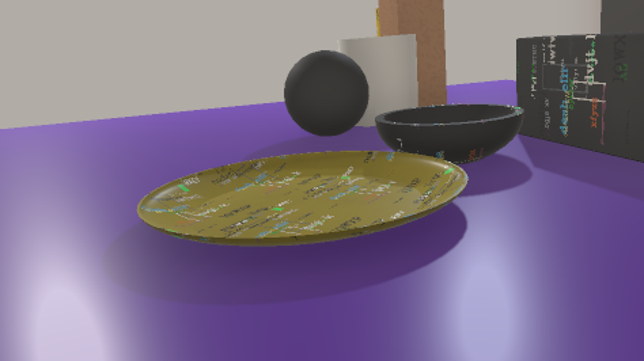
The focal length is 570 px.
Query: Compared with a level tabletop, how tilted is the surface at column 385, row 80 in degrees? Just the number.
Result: 89
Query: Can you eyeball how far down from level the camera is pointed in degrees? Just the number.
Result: 14
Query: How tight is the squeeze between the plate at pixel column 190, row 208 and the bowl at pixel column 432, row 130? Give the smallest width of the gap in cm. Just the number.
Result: 0.8
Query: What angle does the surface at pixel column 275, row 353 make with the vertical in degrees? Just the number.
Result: 90
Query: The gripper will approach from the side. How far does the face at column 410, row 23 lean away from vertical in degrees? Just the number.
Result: 0
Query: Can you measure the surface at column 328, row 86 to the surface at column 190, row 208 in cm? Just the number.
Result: 18.2
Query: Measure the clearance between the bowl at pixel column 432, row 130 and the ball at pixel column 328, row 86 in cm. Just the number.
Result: 6.0
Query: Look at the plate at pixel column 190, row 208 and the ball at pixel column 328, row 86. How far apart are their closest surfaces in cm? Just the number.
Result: 9.9
